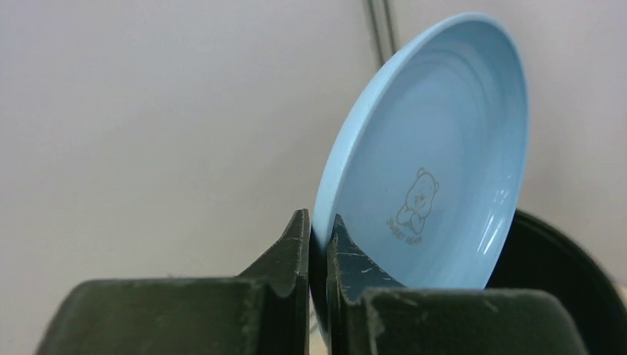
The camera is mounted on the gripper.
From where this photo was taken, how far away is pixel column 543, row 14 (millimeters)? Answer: ~338 millimeters
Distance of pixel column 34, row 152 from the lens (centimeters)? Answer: ~28.3 centimeters
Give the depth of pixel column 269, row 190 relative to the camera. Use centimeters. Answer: ~47.3 centimeters
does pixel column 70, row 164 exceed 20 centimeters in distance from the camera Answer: yep
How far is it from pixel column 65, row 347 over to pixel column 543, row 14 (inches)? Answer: ~17.6 inches
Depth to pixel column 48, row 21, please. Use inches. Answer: ~10.1 inches
